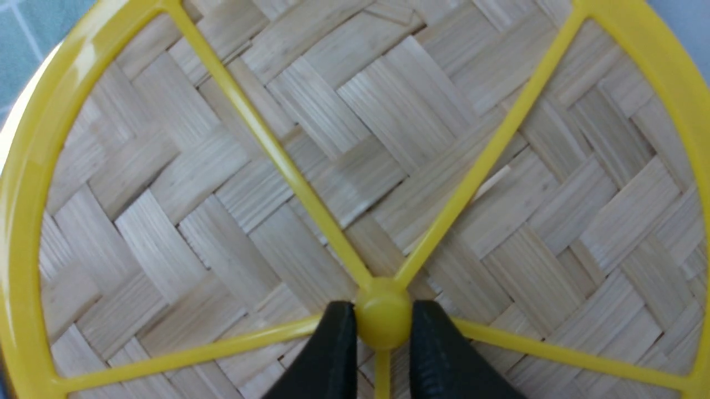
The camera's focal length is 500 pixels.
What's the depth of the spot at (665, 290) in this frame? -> 13.8 centimeters
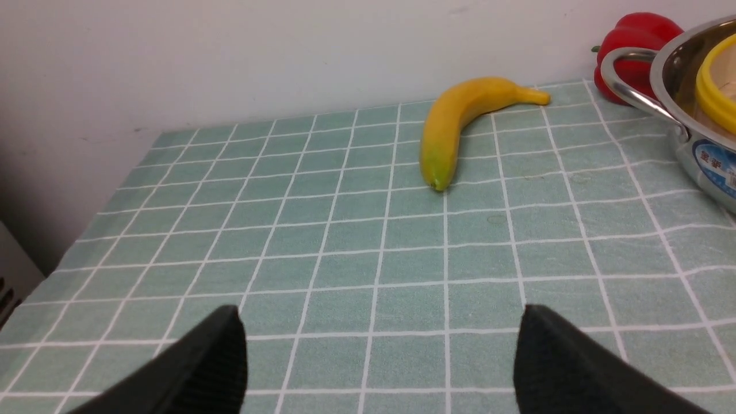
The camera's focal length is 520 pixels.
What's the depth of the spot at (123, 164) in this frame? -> 67.4 centimeters
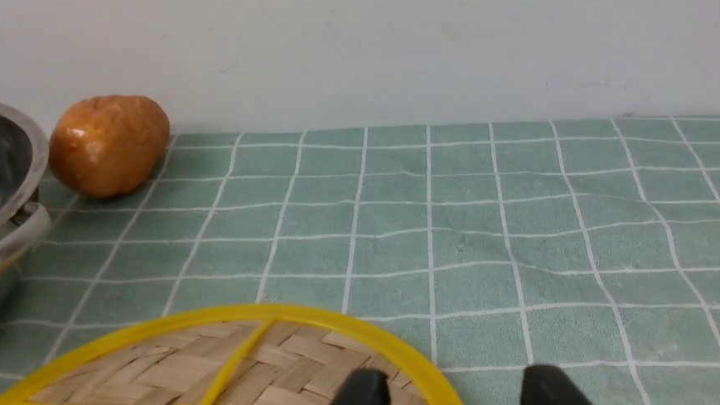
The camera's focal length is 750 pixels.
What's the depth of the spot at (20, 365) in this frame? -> 38.5 centimeters
